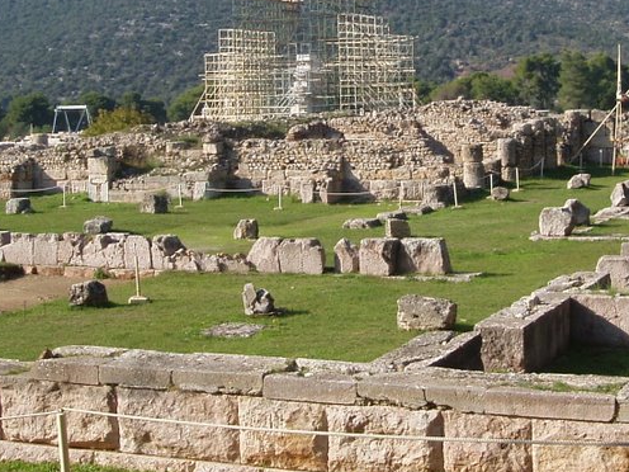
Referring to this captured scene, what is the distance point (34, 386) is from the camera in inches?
320

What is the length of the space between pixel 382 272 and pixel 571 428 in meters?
10.2

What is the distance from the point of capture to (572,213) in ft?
67.3

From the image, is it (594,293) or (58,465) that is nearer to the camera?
(58,465)

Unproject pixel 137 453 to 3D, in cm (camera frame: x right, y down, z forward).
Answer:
(-116, 143, 780)

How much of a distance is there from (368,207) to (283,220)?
9.84 ft

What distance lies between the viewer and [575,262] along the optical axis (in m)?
16.9

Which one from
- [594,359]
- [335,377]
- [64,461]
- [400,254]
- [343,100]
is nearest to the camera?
[64,461]

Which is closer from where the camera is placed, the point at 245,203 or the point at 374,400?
the point at 374,400

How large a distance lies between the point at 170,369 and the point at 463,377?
192 cm

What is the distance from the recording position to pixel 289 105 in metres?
59.6

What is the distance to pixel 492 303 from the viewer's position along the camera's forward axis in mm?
13800

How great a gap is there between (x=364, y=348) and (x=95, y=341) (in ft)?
10.4

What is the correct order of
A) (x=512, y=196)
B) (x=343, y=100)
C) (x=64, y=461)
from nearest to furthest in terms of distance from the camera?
(x=64, y=461) < (x=512, y=196) < (x=343, y=100)

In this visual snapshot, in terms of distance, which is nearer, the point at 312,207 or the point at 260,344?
the point at 260,344

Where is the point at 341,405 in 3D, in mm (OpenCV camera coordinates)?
(169, 1024, 7083)

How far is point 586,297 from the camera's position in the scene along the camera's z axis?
1117 cm

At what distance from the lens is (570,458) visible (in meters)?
6.46

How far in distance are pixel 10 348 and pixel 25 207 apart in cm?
1777

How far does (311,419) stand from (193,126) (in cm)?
3572

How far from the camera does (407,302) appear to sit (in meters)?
12.4

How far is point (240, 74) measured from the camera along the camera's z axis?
59.0 m

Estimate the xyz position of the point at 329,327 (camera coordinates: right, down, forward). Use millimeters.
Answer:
(166, 1009, 12833)
